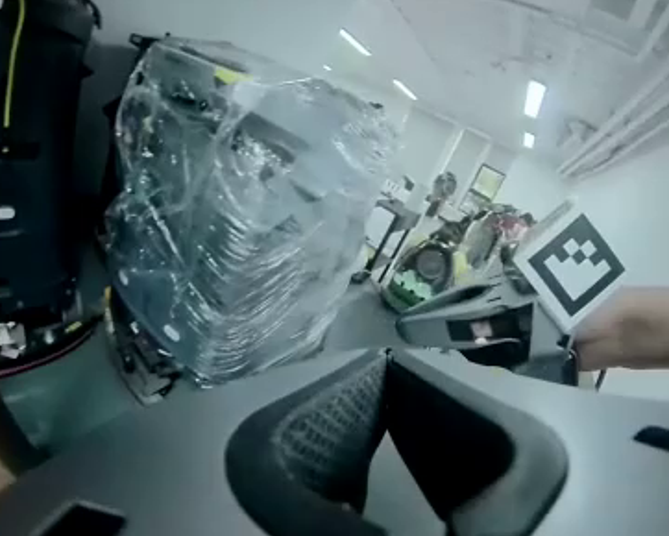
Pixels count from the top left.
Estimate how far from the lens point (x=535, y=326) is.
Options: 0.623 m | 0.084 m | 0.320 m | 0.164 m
0.164 m
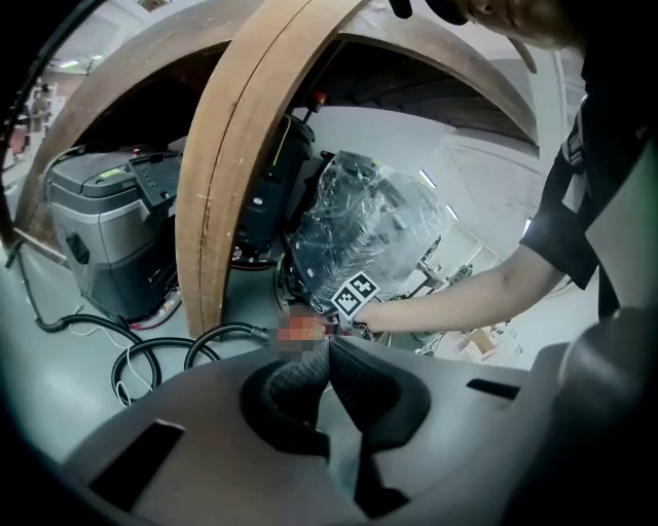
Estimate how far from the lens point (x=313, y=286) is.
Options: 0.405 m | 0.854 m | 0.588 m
0.854 m
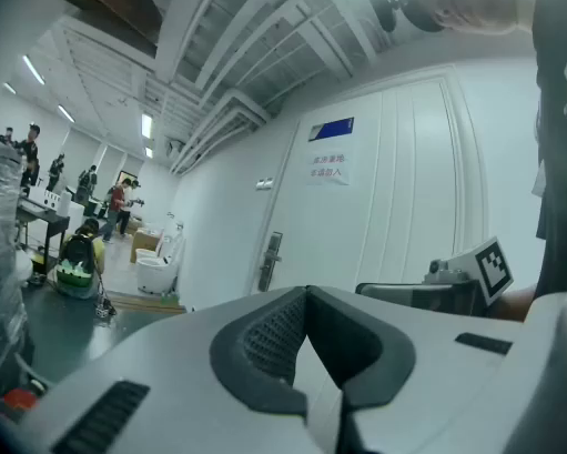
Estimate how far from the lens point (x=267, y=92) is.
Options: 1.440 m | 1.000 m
1.440 m
